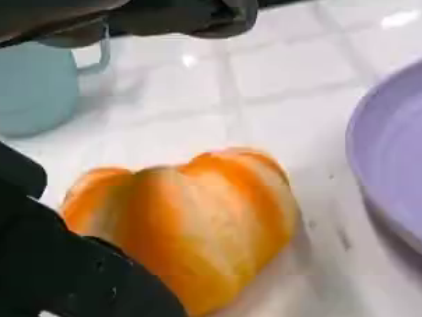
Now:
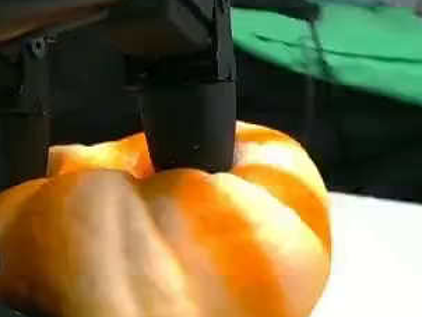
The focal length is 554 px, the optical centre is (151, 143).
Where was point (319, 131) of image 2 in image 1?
out of view
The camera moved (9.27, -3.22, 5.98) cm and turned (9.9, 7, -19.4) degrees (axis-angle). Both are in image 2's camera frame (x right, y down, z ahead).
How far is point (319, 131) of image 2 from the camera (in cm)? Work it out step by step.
Same point in image 1: out of view, so can't triangulate
Depth by eye ≈ 65.5 cm
